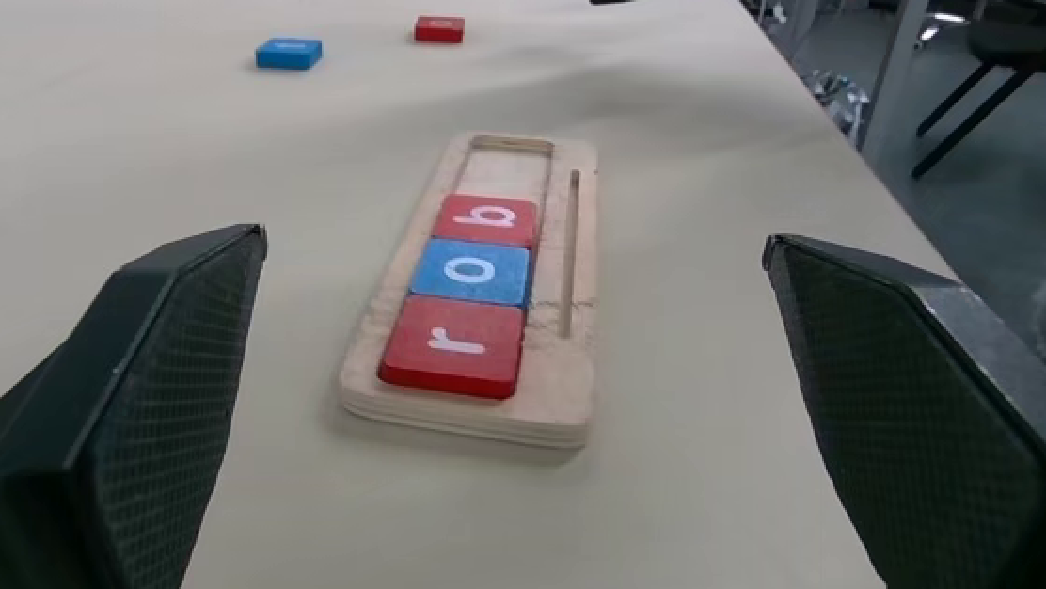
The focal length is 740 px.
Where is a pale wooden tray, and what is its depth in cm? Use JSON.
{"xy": [550, 411], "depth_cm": 16.1}
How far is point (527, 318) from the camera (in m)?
0.19
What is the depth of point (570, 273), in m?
0.21
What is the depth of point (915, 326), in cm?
7.0
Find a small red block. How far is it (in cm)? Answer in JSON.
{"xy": [450, 347], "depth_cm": 17.2}
